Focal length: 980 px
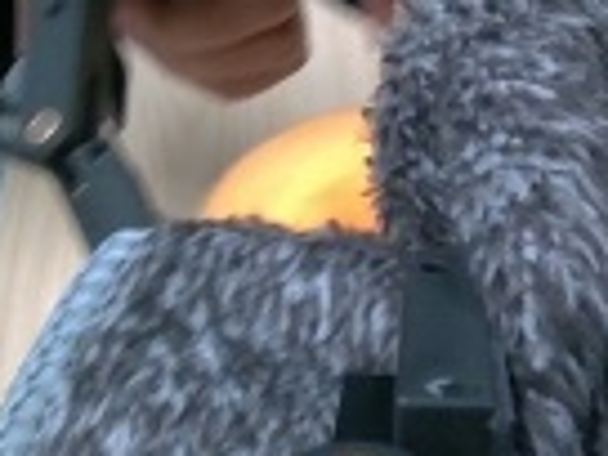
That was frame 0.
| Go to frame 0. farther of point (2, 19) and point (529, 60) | point (2, 19) |
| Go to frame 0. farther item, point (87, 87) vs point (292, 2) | point (292, 2) |
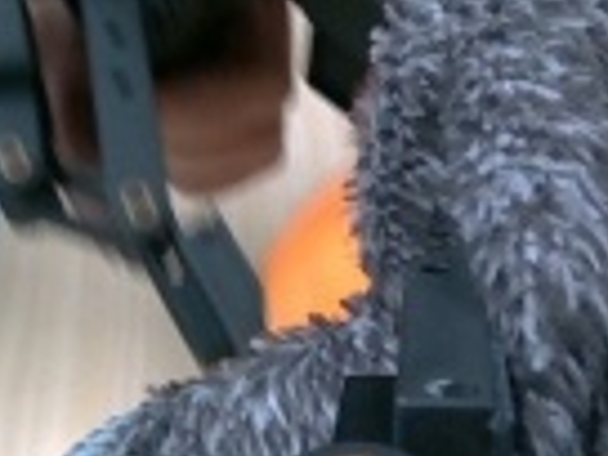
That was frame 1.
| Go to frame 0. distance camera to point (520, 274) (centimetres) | 9 |
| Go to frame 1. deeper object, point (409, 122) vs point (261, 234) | point (261, 234) |
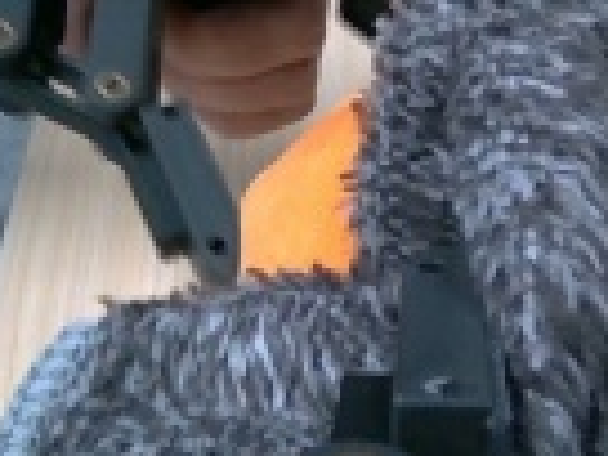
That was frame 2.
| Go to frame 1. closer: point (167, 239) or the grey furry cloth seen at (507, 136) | grey furry cloth seen at (507, 136) |
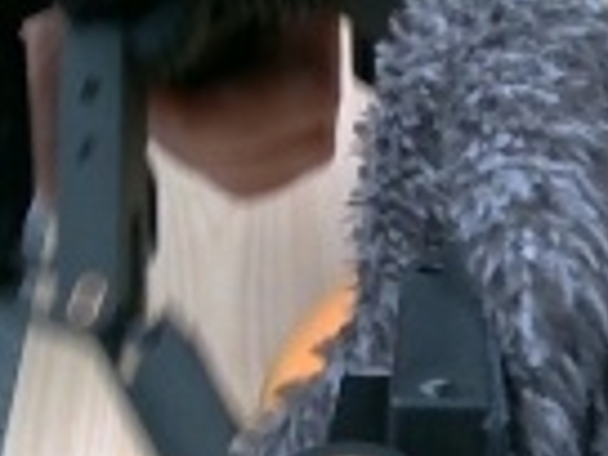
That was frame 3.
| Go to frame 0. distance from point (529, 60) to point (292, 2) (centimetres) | 15 |
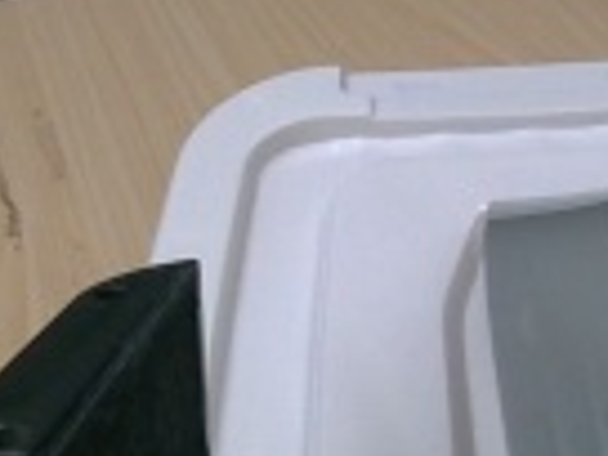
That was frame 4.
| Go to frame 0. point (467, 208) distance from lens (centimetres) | 9 |
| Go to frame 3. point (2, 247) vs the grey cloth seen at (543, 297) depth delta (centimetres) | 7 |
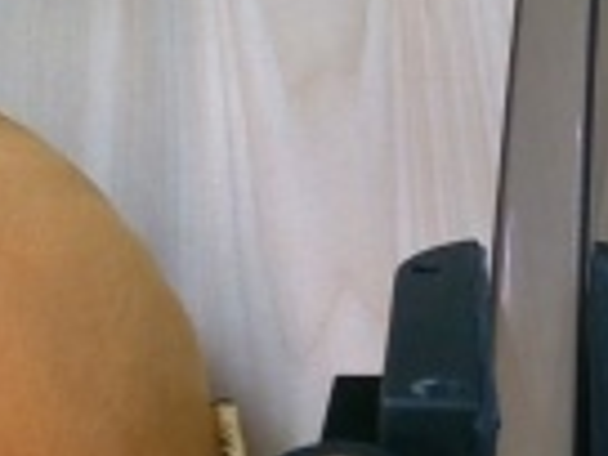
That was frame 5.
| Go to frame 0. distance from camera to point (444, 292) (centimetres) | 9 |
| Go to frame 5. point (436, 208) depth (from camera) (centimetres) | 26 |
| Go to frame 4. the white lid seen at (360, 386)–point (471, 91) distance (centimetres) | 9 |
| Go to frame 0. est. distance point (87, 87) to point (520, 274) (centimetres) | 12 |
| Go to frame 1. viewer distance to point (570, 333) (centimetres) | 8 |
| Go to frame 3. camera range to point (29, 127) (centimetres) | 17 |
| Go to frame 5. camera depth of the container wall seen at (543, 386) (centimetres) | 8 |
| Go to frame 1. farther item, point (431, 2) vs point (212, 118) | point (212, 118) |
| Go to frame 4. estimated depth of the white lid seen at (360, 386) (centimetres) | 18 |
